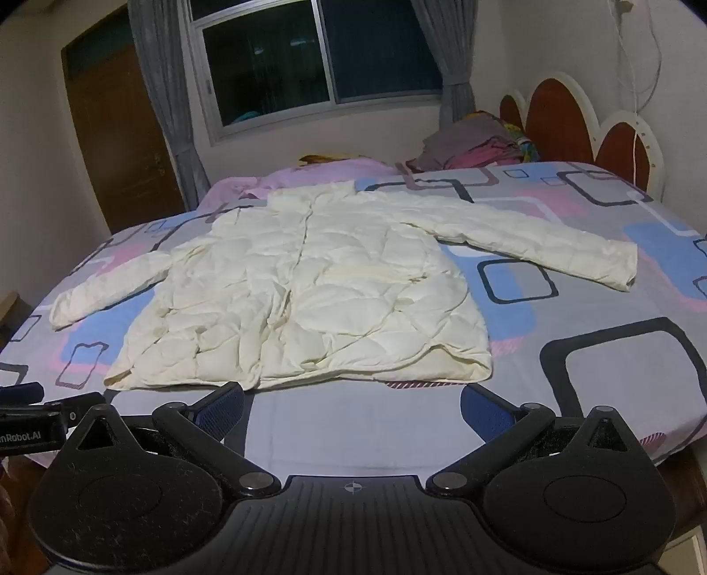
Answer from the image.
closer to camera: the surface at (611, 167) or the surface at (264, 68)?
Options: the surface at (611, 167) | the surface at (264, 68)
the surface at (611, 167)
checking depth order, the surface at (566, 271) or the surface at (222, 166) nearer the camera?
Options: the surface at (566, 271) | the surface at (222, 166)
the surface at (566, 271)
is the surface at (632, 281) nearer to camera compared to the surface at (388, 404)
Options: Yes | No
No
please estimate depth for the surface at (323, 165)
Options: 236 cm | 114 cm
114 cm
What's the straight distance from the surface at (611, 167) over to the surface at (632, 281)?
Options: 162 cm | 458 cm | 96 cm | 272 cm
96 cm
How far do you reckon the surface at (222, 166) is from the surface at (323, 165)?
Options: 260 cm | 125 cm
125 cm
